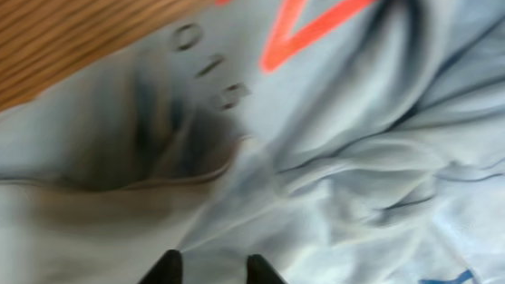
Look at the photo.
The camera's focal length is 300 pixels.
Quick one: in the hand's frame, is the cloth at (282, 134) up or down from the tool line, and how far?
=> Up: 2.3 cm.
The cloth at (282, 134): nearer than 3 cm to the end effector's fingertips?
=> Nope.
